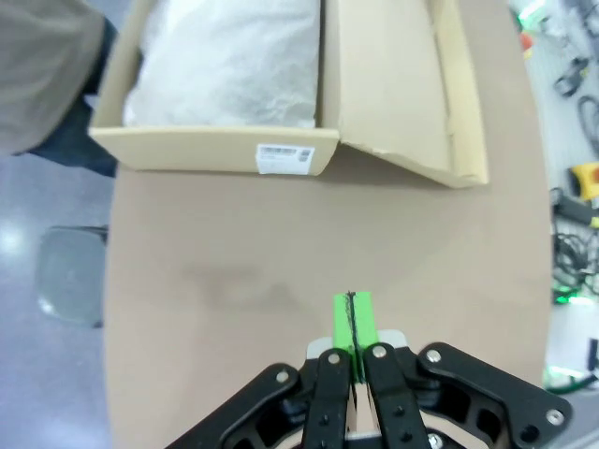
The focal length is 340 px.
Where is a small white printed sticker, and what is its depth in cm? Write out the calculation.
Location: (282, 159)
Edges: (255, 159), (312, 159)
Size in the image = 312 − 255 = 57 px
Actual size ≈ 5.2 cm
Distance from the camera = focal length × actual size ÷ size in the image = 340 × 5.2 ÷ 57 = 31.0 cm
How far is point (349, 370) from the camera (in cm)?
10.2
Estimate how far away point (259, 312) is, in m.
0.36
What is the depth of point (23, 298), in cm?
110.9
